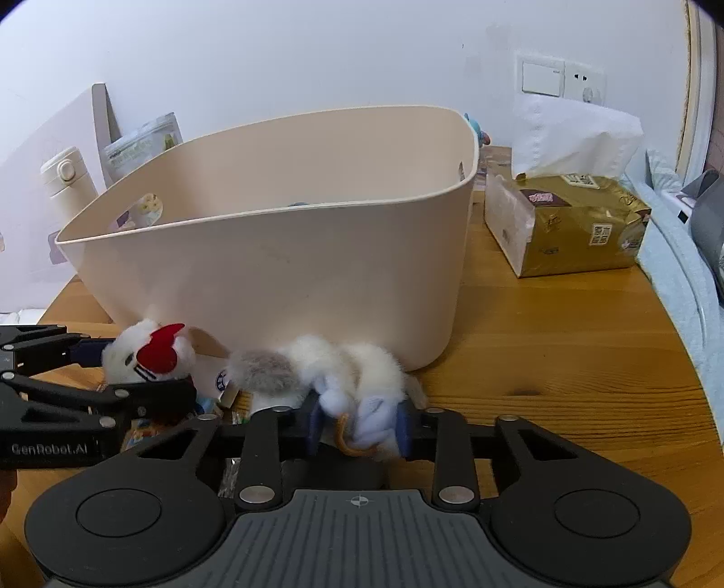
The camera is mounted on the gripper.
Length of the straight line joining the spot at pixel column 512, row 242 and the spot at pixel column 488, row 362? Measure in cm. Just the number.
11.2

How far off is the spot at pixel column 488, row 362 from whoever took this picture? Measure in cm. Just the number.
20.0

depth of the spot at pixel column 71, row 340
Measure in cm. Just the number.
15.5

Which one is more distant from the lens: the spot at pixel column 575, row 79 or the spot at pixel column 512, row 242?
spot at pixel column 575, row 79

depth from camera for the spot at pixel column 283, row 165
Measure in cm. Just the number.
30.3

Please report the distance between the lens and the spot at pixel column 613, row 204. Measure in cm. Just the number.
20.7

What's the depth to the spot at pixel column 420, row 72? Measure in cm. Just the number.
42.6

